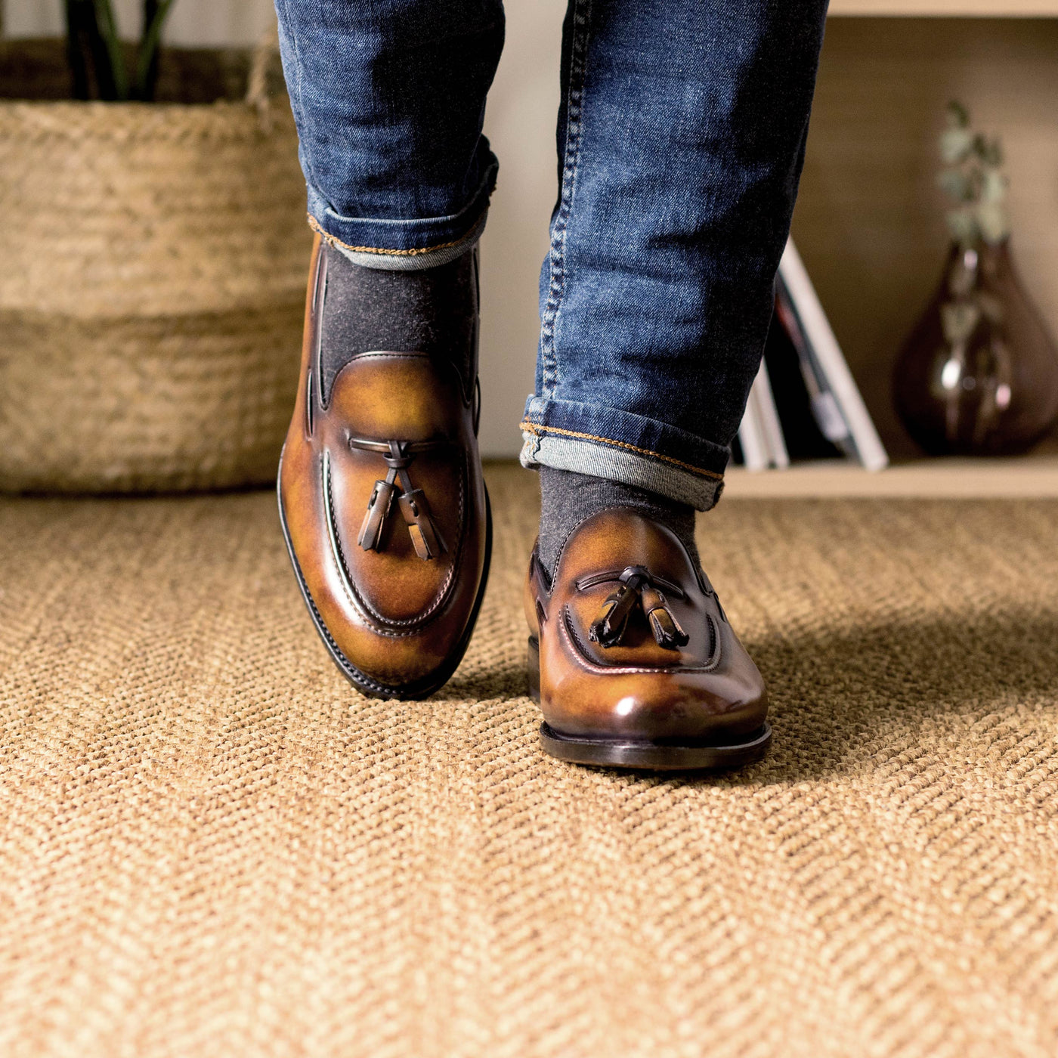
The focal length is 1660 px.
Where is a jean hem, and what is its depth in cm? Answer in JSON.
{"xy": [619, 463], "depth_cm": 112.1}
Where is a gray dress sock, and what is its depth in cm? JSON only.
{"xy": [592, 499], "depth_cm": 113.9}
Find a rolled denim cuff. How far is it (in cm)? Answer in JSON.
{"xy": [622, 450], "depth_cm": 112.0}
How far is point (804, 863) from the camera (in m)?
0.988
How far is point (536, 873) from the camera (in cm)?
97.5
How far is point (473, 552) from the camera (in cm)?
118.9
